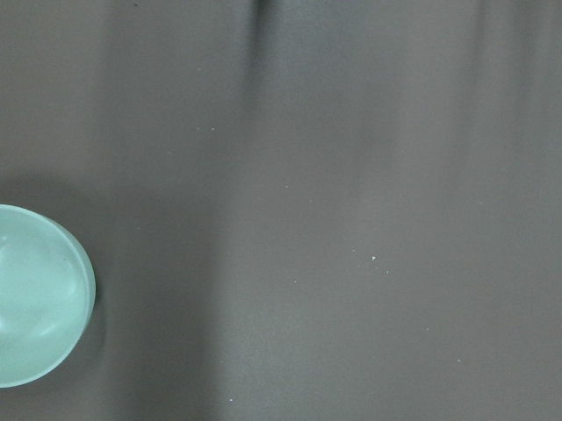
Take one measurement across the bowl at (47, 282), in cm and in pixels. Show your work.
Actual span ≈ 11.5 cm
Edge pixels: (47, 218), (47, 373)
Span in the image = 373 − 218 = 155 px
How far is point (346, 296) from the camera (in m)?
0.363
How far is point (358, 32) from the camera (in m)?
0.361
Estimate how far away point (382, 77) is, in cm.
36.2
